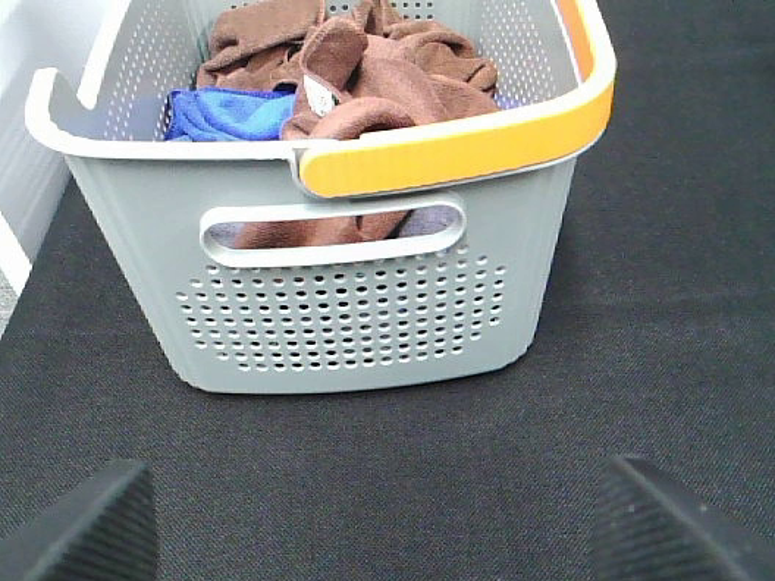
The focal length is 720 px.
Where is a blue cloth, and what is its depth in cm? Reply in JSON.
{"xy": [210, 113], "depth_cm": 50.3}
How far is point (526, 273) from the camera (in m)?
0.384
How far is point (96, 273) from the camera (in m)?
0.527
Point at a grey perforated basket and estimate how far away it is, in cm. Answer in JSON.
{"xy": [442, 304], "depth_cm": 38.6}
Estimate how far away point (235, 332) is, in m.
0.394
